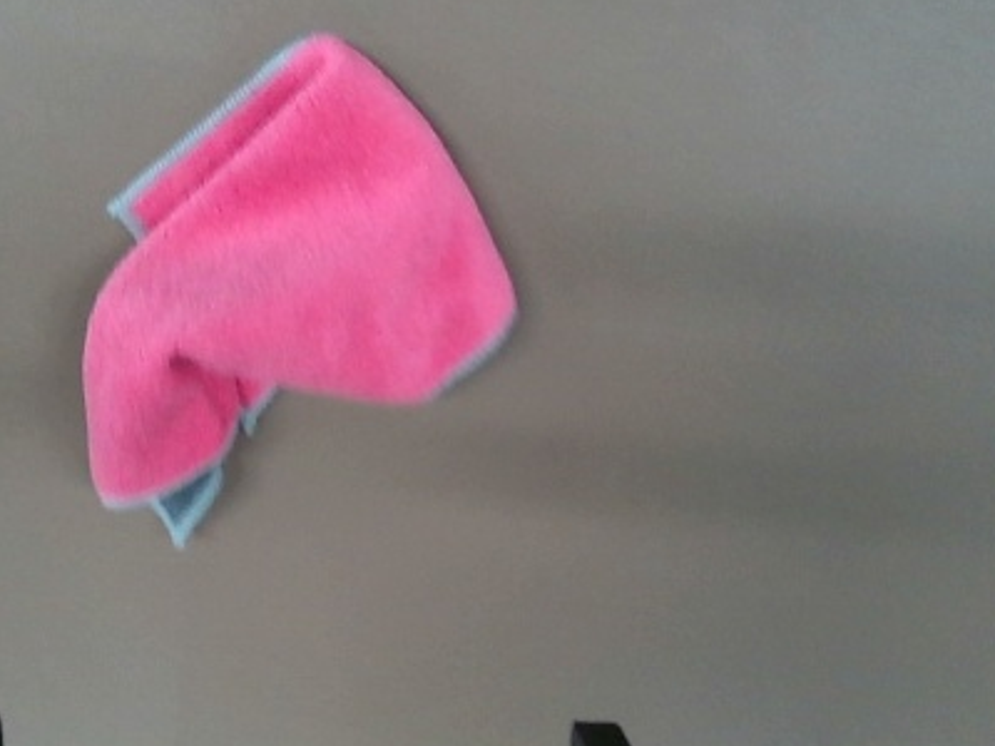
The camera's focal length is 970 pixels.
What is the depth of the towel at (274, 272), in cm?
38.1
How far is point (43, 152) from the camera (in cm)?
39.1
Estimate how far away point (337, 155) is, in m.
0.371
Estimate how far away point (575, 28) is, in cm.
36.6
